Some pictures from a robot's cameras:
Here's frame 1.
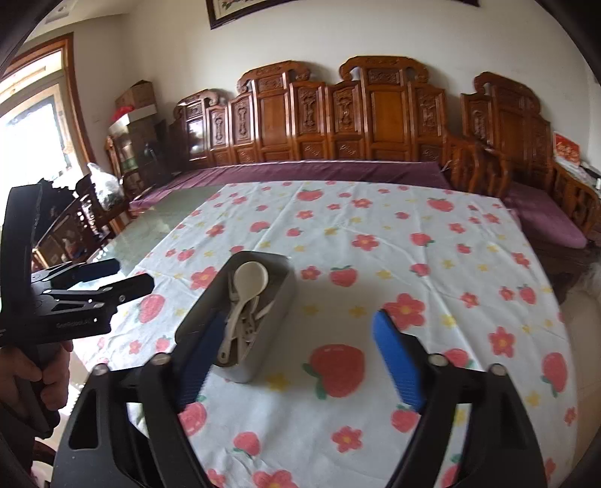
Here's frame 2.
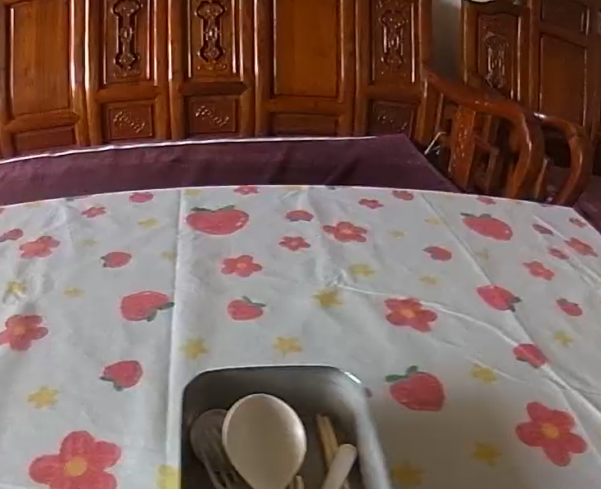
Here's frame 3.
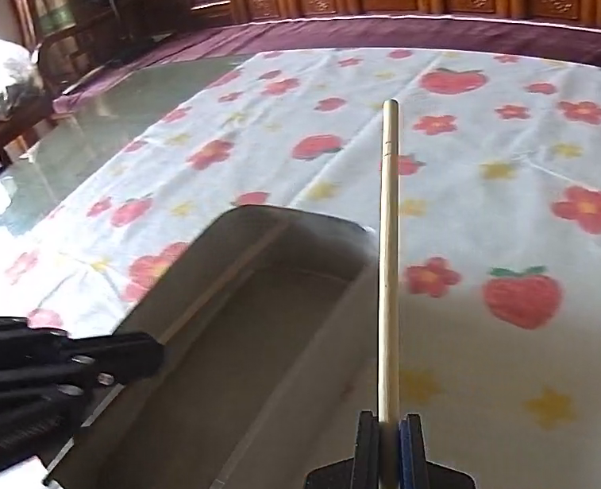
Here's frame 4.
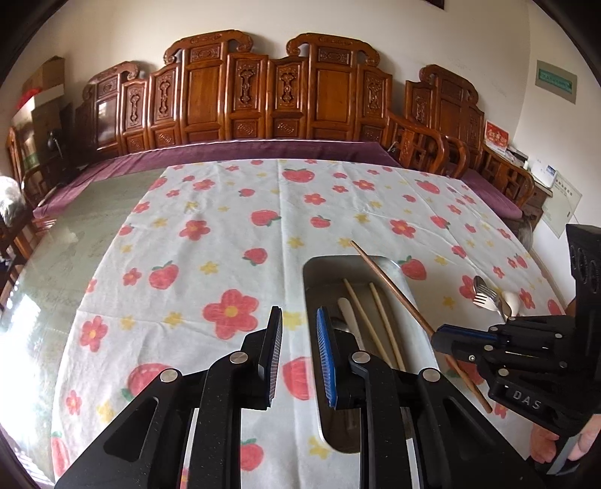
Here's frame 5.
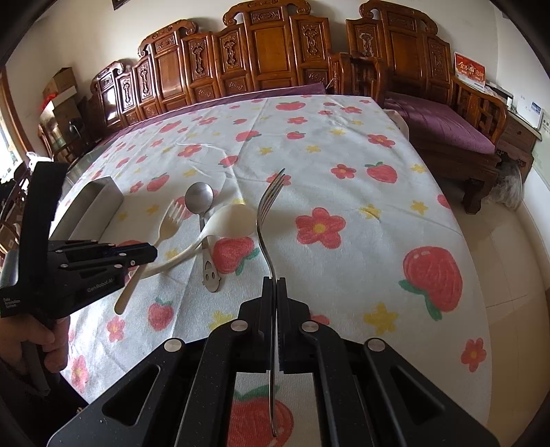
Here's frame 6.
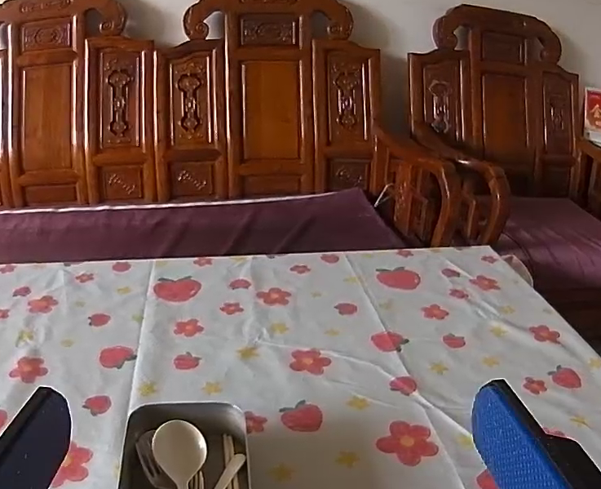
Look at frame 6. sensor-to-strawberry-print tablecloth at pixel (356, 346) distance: 69 cm
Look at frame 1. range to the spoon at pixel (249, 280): 37 cm
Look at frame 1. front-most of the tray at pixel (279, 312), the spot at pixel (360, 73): The tray at pixel (279, 312)
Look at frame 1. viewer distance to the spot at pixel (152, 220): 75 cm
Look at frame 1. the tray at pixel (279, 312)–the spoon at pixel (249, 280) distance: 8 cm
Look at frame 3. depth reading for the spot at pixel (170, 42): 165 cm
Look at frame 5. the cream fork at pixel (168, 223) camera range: 24 cm
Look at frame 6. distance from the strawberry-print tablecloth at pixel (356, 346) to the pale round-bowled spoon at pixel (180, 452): 31 cm
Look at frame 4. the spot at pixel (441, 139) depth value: 68 cm
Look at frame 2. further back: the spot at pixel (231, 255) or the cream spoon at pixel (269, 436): The spot at pixel (231, 255)
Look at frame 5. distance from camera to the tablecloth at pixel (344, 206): 24 cm
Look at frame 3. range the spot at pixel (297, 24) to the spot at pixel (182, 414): 133 cm
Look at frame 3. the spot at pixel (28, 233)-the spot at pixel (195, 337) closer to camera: The spot at pixel (195, 337)
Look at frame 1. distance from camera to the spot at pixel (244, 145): 145 cm
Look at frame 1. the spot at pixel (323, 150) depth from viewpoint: 129 cm
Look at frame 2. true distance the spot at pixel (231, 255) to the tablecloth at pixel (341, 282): 13 cm
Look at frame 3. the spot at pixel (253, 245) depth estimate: 34 cm
